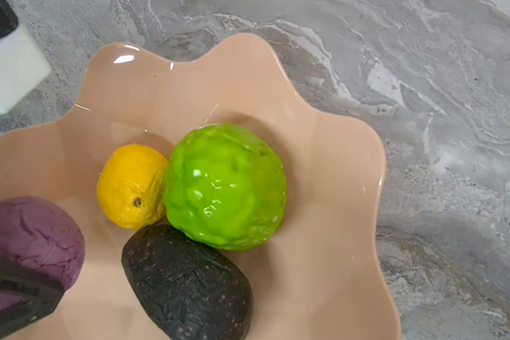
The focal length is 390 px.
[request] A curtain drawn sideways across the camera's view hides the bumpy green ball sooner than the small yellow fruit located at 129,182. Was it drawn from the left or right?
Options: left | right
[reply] right
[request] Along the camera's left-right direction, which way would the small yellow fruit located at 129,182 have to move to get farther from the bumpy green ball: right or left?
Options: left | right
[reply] left
